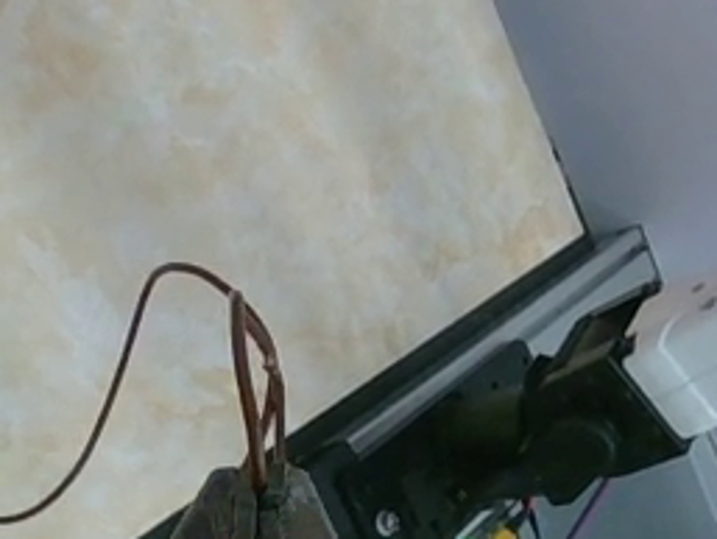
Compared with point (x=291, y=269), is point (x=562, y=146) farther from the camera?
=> Yes
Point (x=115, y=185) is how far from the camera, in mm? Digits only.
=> 504
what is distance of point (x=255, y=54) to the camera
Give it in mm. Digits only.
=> 599
